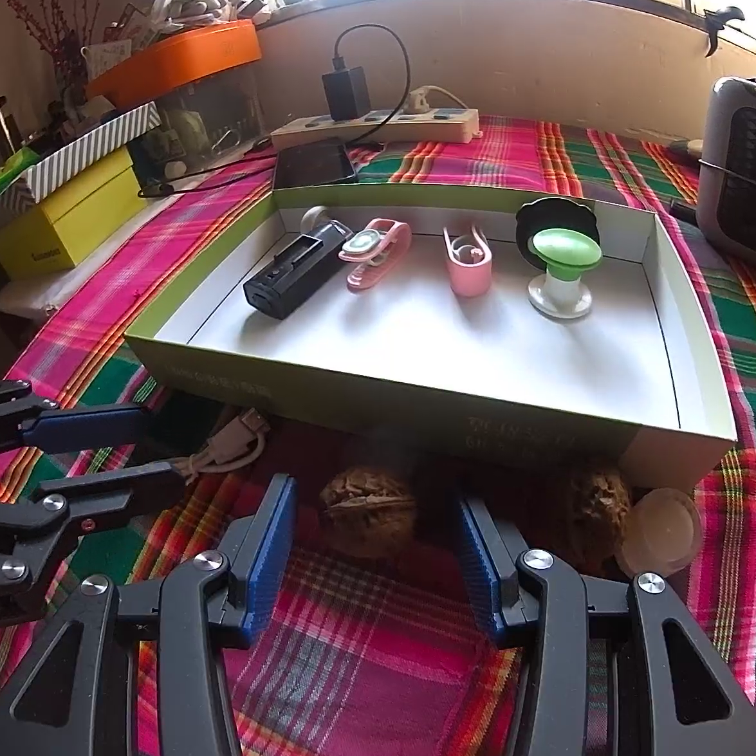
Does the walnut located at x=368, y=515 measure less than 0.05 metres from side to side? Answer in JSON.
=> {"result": true}
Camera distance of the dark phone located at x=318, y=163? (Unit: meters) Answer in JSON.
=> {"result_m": 0.336}
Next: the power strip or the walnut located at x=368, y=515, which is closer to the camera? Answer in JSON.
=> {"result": "walnut"}
